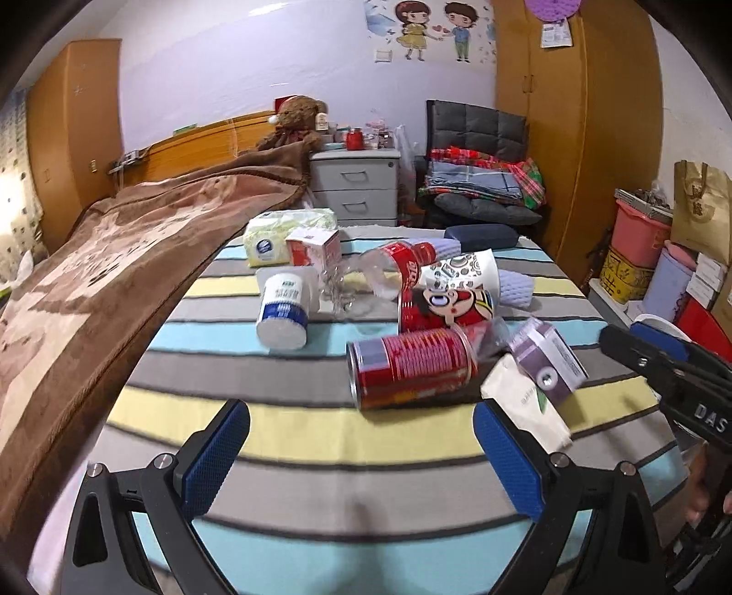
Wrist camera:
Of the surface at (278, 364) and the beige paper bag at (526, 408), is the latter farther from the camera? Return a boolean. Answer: false
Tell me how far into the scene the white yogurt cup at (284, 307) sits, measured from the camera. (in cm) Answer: 23.0cm
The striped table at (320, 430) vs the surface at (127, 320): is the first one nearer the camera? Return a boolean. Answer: true
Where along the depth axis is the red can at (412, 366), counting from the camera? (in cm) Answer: 18.3cm
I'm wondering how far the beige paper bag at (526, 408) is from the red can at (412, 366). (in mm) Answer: 83mm
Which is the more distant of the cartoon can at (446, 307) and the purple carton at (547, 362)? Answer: the cartoon can
